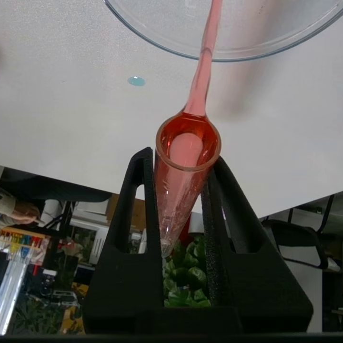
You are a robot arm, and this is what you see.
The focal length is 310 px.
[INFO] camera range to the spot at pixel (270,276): 3 inches
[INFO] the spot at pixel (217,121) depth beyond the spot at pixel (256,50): 5 inches
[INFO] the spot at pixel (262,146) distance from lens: 11 inches
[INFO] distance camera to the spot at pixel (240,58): 5 inches
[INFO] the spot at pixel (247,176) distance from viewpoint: 14 inches
